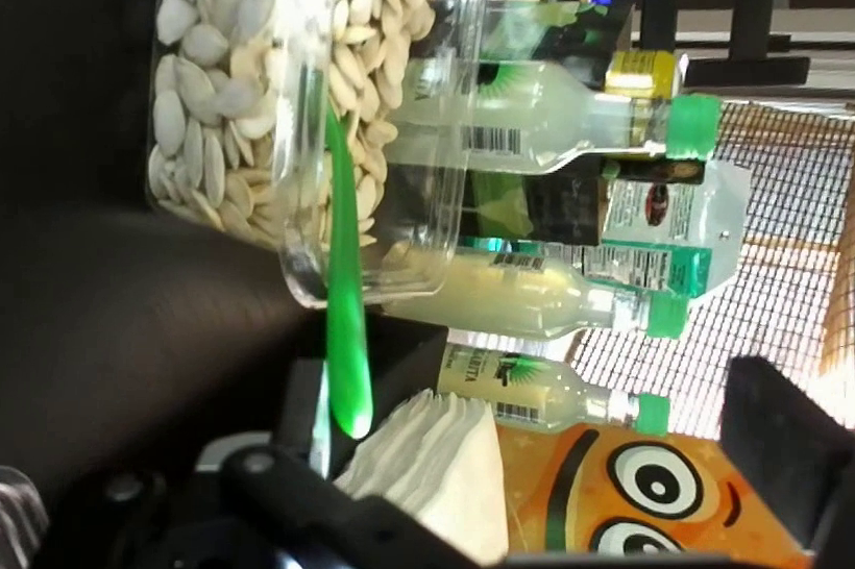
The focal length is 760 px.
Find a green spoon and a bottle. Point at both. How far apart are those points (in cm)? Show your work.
Green spoon: at (345, 319), depth ≈ 20.0 cm
Bottle: at (540, 395), depth ≈ 46.8 cm
Offset in the image plane ≈ 11.9 cm
Depth offset = 46.8 - 20.0 = 26.8 cm
Total distance = √(offset in the image plane² + depth offset²) = √(11.9² + 26.8²) = 29.3 cm
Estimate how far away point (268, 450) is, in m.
0.116
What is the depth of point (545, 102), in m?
0.322
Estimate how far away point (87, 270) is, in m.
0.223
